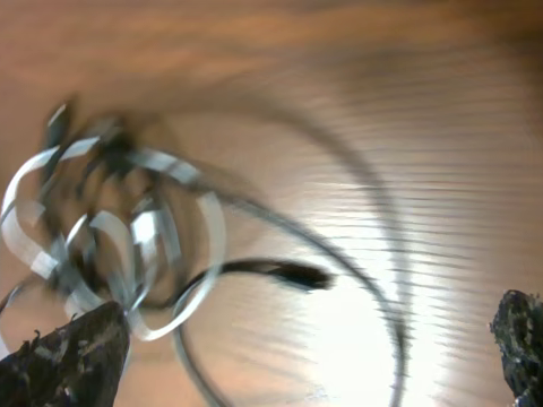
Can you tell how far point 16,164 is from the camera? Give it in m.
It's roughly 0.272 metres from the lens.
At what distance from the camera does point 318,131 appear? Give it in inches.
Estimated at 6.7 inches.
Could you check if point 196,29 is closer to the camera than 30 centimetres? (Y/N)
Y
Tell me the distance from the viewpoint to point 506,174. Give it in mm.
Close to 140 millimetres.
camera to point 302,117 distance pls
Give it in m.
Its depth is about 0.170 metres.
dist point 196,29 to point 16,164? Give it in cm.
Close to 17.8 centimetres.
